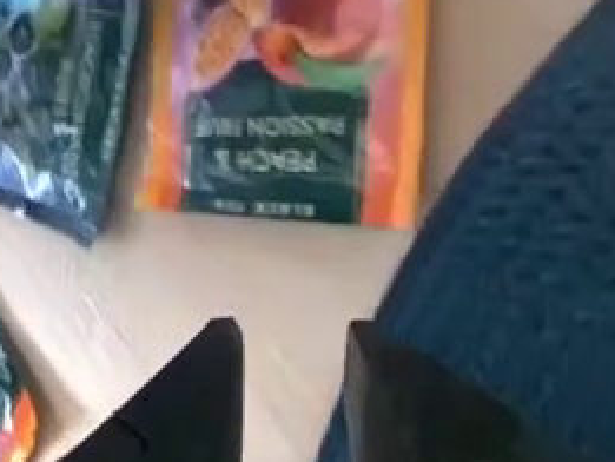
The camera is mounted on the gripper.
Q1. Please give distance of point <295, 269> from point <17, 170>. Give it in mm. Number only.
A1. 84

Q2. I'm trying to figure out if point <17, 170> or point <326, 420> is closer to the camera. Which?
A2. point <326, 420>

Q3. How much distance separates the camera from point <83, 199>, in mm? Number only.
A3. 176

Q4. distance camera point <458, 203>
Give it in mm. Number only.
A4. 131

